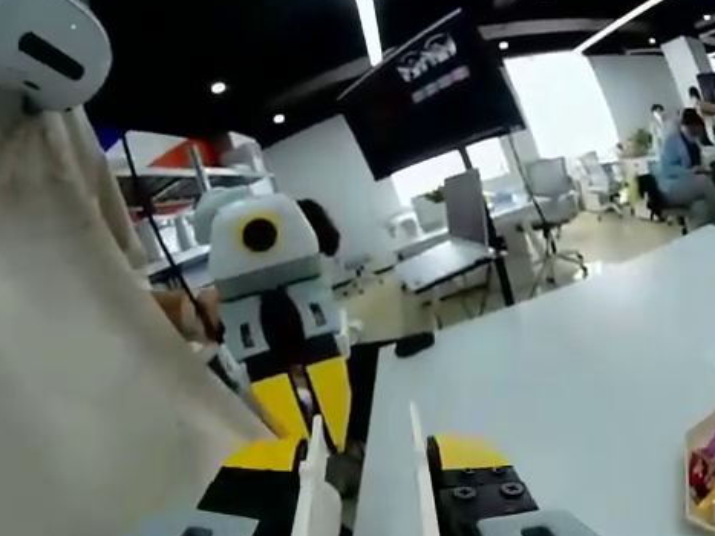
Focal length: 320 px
<question>Where along the depth axis is the spot at [424, 80], counting from the camera, in inches?</question>
<answer>From the lens, the spot at [424, 80] is about 30.9 inches away.</answer>
<question>Give me the direct distance from the spot at [507, 101] to the spot at [565, 253]. (in inches)</question>
<answer>The distance from the spot at [507, 101] to the spot at [565, 253] is 100.9 inches.</answer>
<question>I'd like to know the distance between the spot at [424, 80] and the spot at [423, 94]. (in inches)</question>
<answer>The distance from the spot at [424, 80] to the spot at [423, 94] is 1.7 inches.</answer>
<question>is the spot at [437, 202] nearer to camera compared to the spot at [567, 218]</question>
<answer>no</answer>
<question>Is it the spot at [565, 253] or the spot at [423, 94] that's closer to the camera?</question>
<answer>Looking at the spot at [565, 253] and the spot at [423, 94], the camera sits closer to the spot at [423, 94].</answer>
